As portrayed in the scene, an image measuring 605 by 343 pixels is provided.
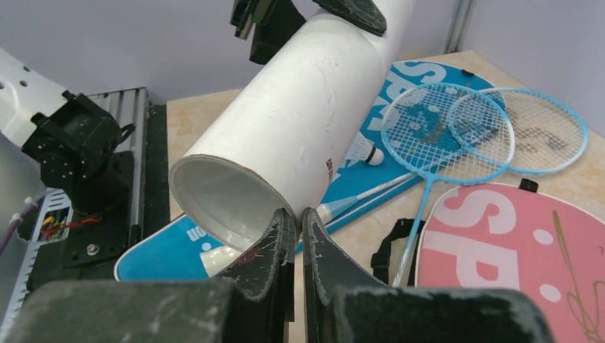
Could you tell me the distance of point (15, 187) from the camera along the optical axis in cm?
49.2

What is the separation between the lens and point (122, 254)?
40.4 centimetres

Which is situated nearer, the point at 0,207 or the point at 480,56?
the point at 0,207

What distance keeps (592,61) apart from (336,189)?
19.30 inches

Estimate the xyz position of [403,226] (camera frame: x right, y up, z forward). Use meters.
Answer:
(0.126, -0.068, 0.415)

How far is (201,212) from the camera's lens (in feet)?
0.546

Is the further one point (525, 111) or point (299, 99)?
point (525, 111)

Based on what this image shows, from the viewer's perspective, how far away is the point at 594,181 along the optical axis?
48.4 centimetres

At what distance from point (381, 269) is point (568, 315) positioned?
0.183 metres

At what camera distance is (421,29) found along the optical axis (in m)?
0.782

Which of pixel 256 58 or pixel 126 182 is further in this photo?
pixel 126 182

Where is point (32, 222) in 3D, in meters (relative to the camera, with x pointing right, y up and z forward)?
(-0.358, -0.068, 0.447)

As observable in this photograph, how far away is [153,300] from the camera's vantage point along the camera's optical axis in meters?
0.033

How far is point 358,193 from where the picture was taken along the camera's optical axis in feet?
1.499

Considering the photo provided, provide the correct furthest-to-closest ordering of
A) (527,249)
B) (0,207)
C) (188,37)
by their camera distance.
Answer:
(188,37)
(0,207)
(527,249)

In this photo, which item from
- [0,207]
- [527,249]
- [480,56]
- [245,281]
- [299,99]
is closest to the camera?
[245,281]

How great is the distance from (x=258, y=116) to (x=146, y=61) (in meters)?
0.608

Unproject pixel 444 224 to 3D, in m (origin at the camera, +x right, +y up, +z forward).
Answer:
(0.173, -0.065, 0.404)

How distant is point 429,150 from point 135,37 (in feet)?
1.827

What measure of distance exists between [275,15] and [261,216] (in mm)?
164

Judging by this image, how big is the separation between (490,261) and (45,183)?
503 millimetres

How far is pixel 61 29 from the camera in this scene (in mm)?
579

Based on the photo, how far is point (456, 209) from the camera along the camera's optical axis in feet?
1.379
